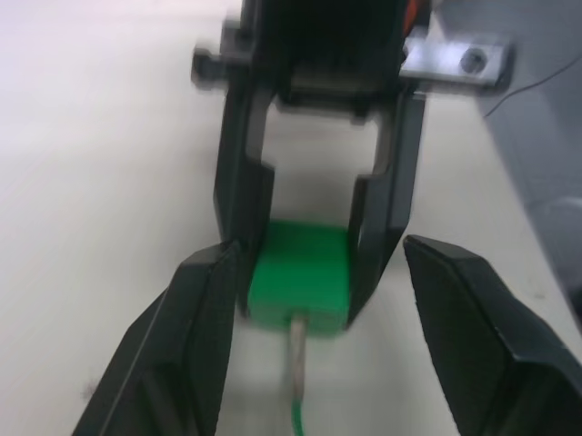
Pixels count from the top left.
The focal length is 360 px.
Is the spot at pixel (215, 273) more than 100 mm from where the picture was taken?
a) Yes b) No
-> b) No
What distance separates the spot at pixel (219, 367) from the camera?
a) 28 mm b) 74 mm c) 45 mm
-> b) 74 mm
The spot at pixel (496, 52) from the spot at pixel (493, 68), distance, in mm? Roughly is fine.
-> 5 mm.
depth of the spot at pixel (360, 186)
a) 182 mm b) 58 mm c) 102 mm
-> c) 102 mm
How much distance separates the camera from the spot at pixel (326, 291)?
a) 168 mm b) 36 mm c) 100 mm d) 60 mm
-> c) 100 mm
